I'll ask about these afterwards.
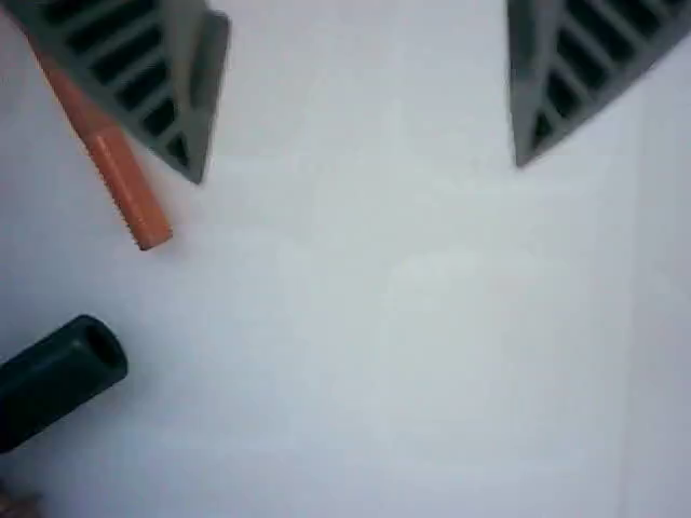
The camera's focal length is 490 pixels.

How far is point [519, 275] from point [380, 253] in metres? About 0.072 m.
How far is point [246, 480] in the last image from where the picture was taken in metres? About 0.239 m.
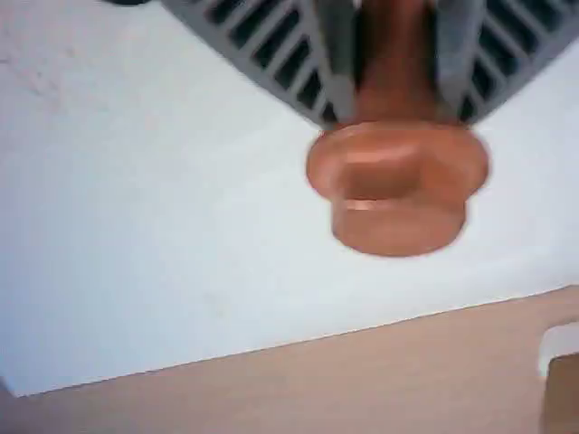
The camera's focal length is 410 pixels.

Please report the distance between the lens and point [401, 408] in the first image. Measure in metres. About 0.244 m.
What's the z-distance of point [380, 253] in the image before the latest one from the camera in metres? About 0.253 m.
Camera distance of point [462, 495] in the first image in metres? About 0.236 m.
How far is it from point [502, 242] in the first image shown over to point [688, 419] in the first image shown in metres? About 0.122 m.
